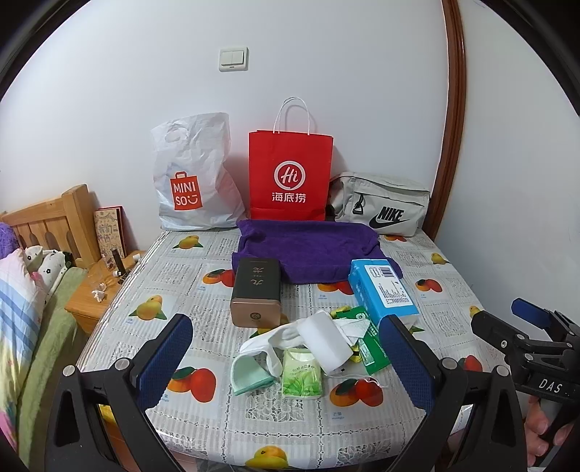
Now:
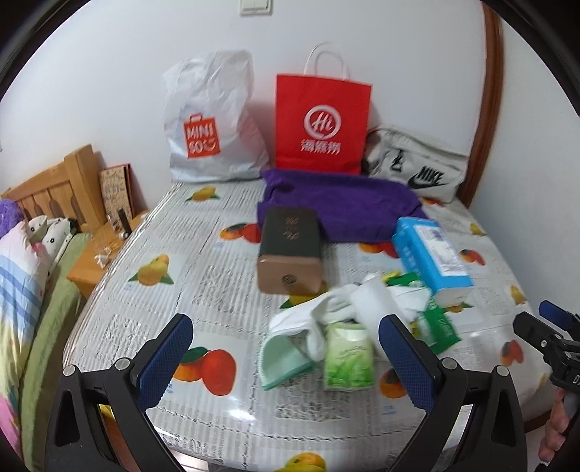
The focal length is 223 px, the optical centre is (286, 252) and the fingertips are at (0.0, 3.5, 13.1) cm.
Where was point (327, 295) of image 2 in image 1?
[282, 327]
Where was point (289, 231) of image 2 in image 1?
[256, 278]
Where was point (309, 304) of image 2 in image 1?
[268, 334]
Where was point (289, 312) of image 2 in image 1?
[253, 339]
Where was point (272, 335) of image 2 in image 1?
[239, 355]
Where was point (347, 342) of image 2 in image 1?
[298, 362]
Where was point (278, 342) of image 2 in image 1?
[245, 362]
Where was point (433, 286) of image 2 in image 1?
[377, 317]
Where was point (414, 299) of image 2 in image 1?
[356, 328]
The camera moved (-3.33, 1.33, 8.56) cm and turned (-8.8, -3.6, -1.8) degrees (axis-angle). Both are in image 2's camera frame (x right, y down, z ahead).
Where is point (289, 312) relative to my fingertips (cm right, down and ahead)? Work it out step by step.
Match in image 1: (253, 339)
Lens distortion: too large to triangulate
Depth by eye ≈ 22.4 cm
Right of the camera ≈ 0.3 cm
Down from the camera ≈ 6.2 cm
Offset = (right, down, depth) - fingertips = (0.3, 6.2, 22.4) - (0.0, 3.5, 13.1) = (0.3, 2.7, 9.3) cm
Between the fingers? no
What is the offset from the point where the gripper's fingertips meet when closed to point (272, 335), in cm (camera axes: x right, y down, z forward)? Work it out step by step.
Match in image 1: (239, 355)
Lens distortion: too large to triangulate
Depth by eye ≈ 19.3 cm
Right of the camera ≈ -1.2 cm
Down from the camera ≈ 7.5 cm
Offset = (right, down, depth) - fingertips = (-1.2, 7.5, 19.3) - (0.0, 3.5, 13.1) = (-1.2, 4.0, 6.2) cm
Between the fingers? no
